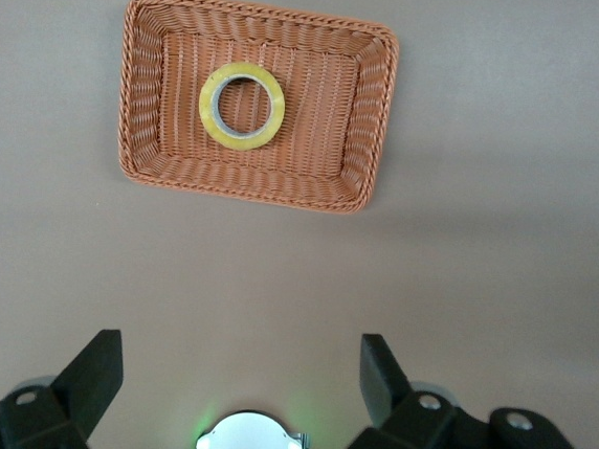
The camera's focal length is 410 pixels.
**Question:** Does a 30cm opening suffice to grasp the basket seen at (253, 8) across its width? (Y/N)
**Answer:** Y

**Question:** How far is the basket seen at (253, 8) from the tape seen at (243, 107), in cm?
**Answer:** approximately 13.4cm

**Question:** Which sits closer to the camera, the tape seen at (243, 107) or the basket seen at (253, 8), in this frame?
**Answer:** the basket

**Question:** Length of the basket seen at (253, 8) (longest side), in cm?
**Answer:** approximately 34.5cm

